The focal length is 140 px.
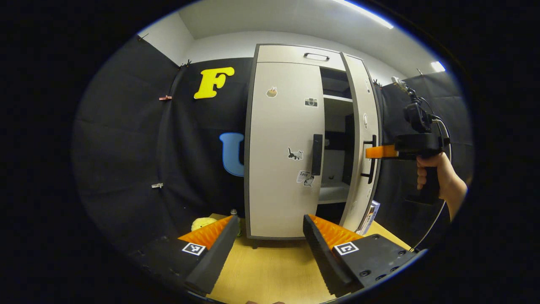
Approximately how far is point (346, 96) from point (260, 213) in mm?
824

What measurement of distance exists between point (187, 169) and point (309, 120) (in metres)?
0.864

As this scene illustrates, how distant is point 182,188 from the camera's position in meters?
0.825

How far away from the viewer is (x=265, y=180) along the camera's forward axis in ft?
1.498

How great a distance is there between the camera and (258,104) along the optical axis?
43.4 centimetres

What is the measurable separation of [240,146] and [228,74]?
0.616 meters

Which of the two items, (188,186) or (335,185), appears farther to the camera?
(188,186)

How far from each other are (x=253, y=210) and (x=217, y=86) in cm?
90.8

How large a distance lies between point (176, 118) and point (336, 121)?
106.1 centimetres

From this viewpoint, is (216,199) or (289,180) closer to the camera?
(289,180)

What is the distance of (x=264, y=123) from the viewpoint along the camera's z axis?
0.438m

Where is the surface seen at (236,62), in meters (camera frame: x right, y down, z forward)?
(-0.251, -0.798, 0.796)

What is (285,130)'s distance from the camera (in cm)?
43.6

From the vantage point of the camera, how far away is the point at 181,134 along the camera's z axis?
788 mm

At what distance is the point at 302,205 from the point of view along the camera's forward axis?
461mm

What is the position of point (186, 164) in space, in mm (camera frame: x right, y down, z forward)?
(-585, 85, 826)

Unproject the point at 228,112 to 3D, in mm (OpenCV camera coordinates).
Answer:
(-265, -304, 819)

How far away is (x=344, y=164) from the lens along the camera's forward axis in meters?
0.720

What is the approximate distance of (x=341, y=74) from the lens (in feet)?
1.443

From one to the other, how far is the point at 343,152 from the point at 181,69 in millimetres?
1439

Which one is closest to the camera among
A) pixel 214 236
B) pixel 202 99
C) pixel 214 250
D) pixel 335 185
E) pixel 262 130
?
pixel 214 250

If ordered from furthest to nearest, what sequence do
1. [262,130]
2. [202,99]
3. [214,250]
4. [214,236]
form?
[202,99] → [262,130] → [214,236] → [214,250]

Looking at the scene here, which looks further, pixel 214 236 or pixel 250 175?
pixel 250 175
